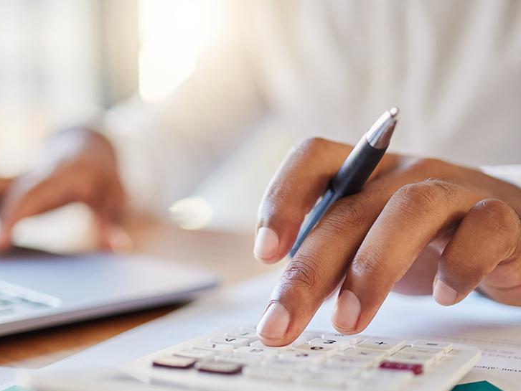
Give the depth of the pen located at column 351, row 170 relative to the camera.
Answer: 466 mm.
